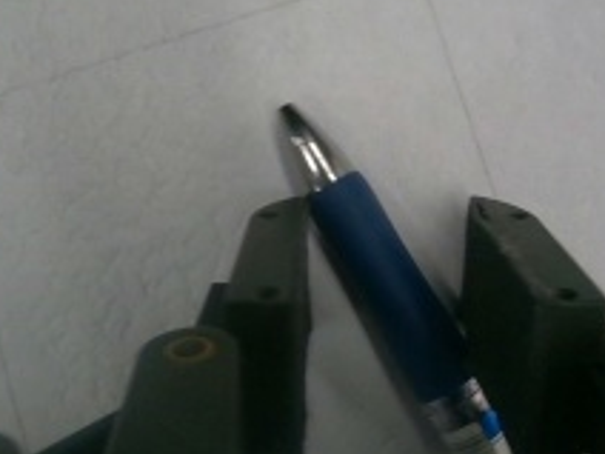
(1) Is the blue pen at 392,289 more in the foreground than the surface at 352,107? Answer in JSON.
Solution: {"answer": true}
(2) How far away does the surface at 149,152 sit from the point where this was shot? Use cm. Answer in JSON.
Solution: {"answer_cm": 11.5}
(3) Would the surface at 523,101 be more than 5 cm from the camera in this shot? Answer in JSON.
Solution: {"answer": true}
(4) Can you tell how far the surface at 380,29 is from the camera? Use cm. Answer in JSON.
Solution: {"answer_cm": 11.3}
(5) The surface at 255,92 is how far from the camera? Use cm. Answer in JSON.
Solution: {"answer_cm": 11.4}
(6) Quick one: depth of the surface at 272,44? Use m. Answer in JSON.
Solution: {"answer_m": 0.114}
